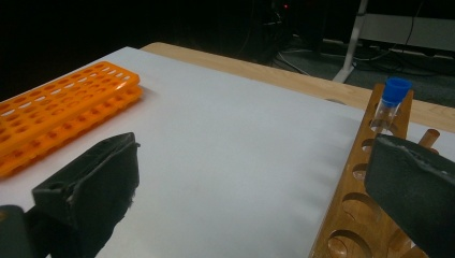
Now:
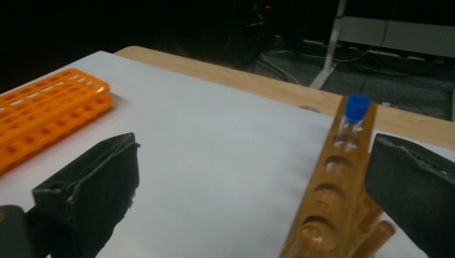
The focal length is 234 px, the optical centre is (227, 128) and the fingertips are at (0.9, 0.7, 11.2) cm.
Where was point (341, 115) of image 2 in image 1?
[378, 99]
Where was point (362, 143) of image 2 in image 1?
[399, 128]
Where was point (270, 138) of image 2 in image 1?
[298, 129]
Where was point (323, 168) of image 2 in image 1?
[359, 150]
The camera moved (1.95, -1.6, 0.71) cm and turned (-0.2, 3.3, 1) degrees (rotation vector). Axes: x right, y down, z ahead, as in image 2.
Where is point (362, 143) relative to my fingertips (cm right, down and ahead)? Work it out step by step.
Match in image 1: (399, 128)
Lens distortion: small
Without the rotation = (399, 128) rotated by (0.2, -3.3, -1) degrees = (379, 124)
Parallax in y = 124 - 143 = -19 px
Pixels from centre = 124 - 128 = -4 px
Depth = (focal length * move down - pixels from centre * move ahead) / parallax = (234 * (-1.6) - (-4) * 0.71) / (-19) = (-374.4 - (-2.84)) / (-19) = -371.56 / (-19) = 19.6 cm
Right of the camera ~ 11.5 cm
Down from the camera ~ 1.2 cm
From the fingertips = (right, down, depth) - fingertips = (11.5, 1.2, 19.6) - (0.9, 0.7, 11.2) = (10.6, 0.5, 8.4) cm
Would the fingertips close on that exact spot? no
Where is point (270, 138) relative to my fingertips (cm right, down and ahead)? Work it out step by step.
Match in image 1: (298, 129)
Lens distortion: small, but there's too little parallax to triangulate reliably
Depth ~ 33.2 cm
Right of the camera ~ 6.2 cm
Down from the camera ~ 1.3 cm
From the fingertips = (right, down, depth) - fingertips = (6.2, 1.3, 33.2) - (0.9, 0.7, 11.2) = (5.3, 0.6, 22.0) cm
Would the fingertips close on that exact spot? no
